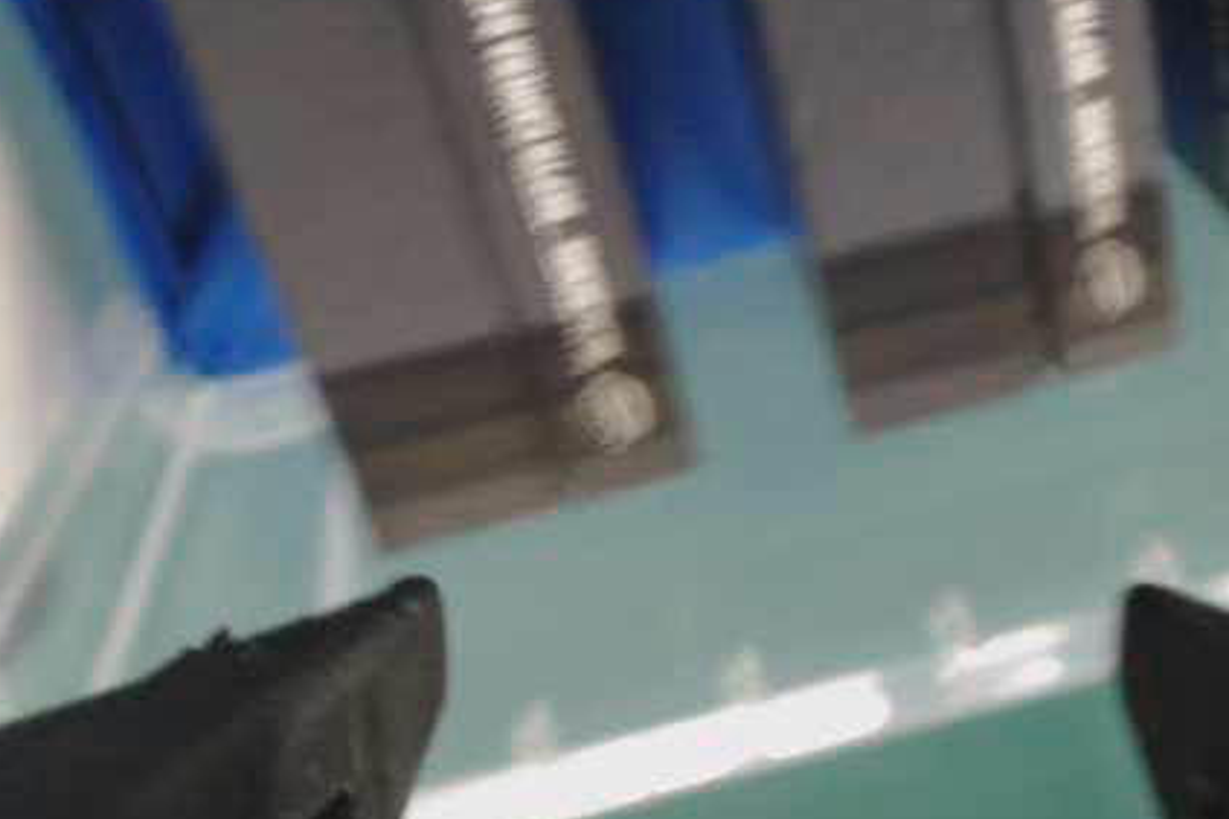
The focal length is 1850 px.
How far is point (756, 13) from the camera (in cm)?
26.4
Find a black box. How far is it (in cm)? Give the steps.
Pixel: (373, 15)
Edges: (248, 212), (599, 107)
Apparent size = √((599 - 248)² + (212 - 107)²) = 366 px
Real size ≈ 5.2 cm
Distance from the camera = focal length · real size / apparent size = 1850 · 5.2 / 366 = 26.3 cm
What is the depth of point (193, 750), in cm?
12.2
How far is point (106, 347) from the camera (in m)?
0.324
